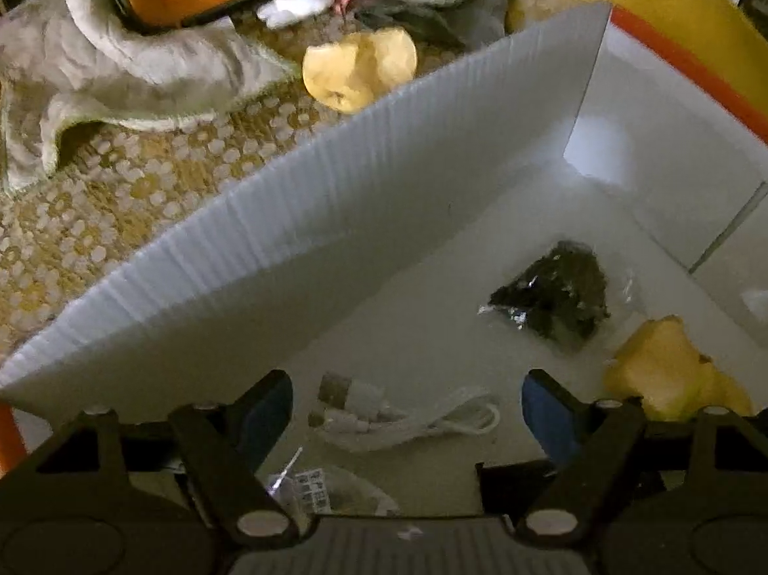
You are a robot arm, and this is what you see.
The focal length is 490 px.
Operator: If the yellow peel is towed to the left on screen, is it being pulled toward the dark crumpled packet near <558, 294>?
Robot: No
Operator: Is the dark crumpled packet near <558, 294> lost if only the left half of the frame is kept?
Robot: Yes
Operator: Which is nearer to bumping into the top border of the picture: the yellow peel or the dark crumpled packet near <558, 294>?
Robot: The yellow peel
